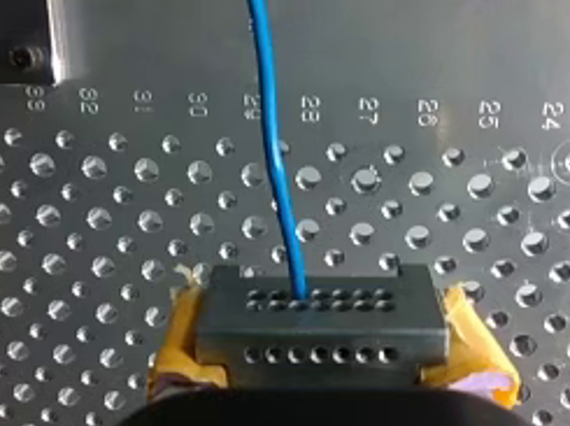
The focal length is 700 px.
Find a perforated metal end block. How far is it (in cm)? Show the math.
Position in the image: (354, 338)
Edges: (198, 327), (445, 327)
Size in pixels = 445 - 198 = 247 px
Real size: about 4.0 cm
Depth = focal length * real size / size in pixels = 700 * 4.0 / 247 = 11.3 cm
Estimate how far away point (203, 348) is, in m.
0.115
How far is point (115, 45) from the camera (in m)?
0.243
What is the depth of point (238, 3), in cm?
23.3
